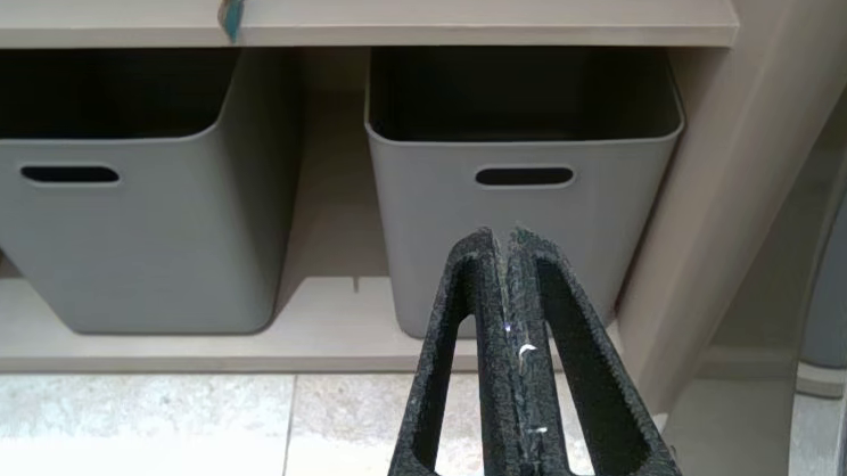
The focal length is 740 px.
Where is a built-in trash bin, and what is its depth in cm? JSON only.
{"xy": [533, 99], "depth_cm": 84.4}
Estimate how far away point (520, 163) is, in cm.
59.6
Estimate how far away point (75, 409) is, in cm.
80.6
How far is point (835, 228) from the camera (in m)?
0.38
